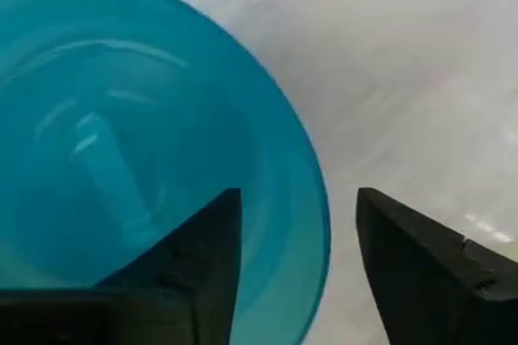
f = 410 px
Question: How far apart are the jaw tips and the blue bowl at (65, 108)?
Answer: 0.078 meters

